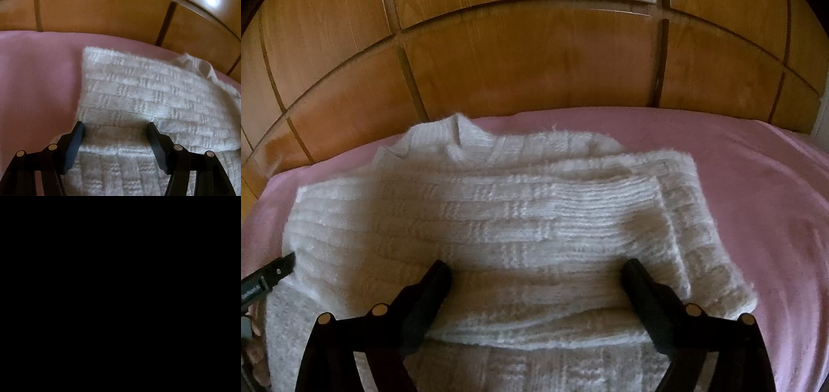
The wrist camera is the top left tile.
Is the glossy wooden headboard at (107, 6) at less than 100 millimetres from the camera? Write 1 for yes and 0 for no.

0

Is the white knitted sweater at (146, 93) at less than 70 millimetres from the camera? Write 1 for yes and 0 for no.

0

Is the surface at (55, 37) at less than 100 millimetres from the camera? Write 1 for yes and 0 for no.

0

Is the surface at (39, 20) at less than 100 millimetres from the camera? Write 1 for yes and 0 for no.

0

